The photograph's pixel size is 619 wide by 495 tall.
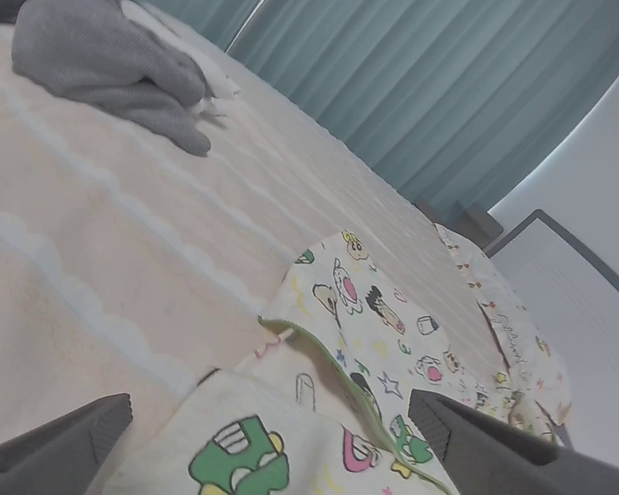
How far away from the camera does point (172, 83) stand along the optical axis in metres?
0.255

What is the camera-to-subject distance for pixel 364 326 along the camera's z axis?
27.4 cm

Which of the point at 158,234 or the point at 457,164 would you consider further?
the point at 457,164

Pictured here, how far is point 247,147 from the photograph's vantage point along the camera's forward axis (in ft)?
1.295

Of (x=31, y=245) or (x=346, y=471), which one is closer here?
(x=31, y=245)

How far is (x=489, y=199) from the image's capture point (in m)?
1.618

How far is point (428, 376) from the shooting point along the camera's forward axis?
29.9 centimetres

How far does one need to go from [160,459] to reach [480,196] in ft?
6.248

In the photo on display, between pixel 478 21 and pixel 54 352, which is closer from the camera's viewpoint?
pixel 54 352

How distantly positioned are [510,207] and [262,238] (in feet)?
5.533

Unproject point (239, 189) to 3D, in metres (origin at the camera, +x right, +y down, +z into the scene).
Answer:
(-0.070, -0.059, 0.291)

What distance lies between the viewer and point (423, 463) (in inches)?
7.46

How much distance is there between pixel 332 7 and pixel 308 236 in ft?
4.493

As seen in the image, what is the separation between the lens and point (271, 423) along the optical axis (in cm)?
13.1

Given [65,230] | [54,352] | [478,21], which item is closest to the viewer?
[54,352]

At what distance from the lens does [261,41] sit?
1.223 m

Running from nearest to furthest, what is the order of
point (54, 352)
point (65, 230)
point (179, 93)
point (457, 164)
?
point (54, 352)
point (65, 230)
point (179, 93)
point (457, 164)

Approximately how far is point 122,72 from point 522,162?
1.914 metres

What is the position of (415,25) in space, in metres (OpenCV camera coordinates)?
(0.522, -1.025, 1.164)

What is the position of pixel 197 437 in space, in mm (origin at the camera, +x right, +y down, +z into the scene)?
(-46, 82, 106)

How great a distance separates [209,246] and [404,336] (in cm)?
23.3

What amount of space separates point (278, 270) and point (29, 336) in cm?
17.9

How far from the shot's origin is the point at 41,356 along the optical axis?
8.1 centimetres
